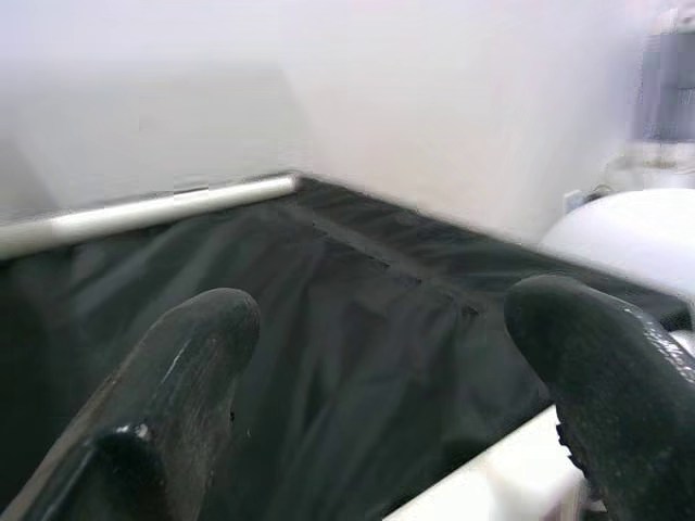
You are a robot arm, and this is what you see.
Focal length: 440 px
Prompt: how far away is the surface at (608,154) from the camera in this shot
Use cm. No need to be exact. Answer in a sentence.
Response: The surface at (608,154) is at a depth of 103cm.

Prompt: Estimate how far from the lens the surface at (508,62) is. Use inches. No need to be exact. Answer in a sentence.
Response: Relative to the camera, the surface at (508,62) sits at a depth of 32in.

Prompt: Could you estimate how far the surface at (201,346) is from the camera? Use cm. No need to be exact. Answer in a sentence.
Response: The camera is separated from the surface at (201,346) by 7cm.

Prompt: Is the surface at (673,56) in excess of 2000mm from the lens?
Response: Nope

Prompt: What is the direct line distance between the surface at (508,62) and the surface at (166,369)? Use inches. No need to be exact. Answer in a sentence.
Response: The distance of the surface at (508,62) from the surface at (166,369) is about 35in.

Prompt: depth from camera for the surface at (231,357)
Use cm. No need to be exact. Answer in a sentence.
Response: Seen from the camera, the surface at (231,357) lies at a depth of 8cm.

